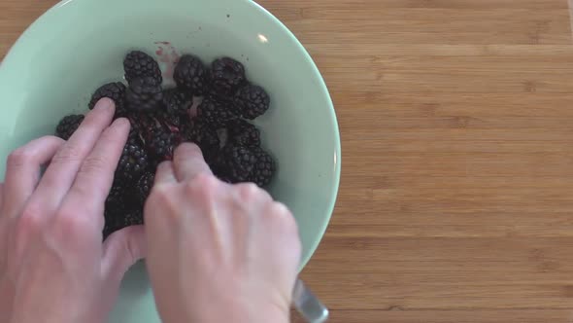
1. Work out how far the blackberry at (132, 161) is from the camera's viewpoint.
The camera is 0.528 m from the blackberry at (132, 161).
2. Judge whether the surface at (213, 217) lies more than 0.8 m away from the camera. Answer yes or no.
no
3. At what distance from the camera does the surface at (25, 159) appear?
Roughly 0.488 m.
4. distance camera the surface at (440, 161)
About 0.585 m from the camera.
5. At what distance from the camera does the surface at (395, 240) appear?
That's 0.582 m.
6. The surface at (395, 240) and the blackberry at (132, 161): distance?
approx 0.184 m
